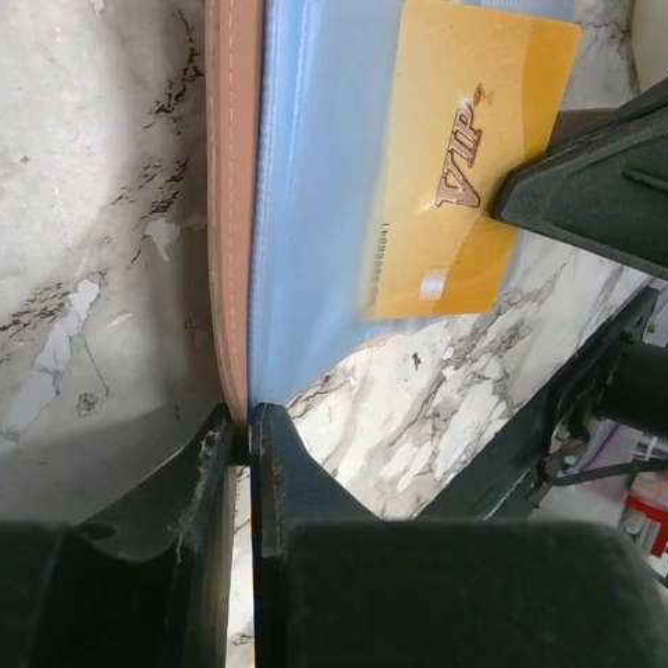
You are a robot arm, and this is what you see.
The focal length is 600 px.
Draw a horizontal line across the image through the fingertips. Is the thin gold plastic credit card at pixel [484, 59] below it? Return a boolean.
false

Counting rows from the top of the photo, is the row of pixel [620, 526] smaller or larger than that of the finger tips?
larger

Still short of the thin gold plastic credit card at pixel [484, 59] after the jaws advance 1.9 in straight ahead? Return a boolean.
true

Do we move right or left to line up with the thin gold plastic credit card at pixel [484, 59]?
right

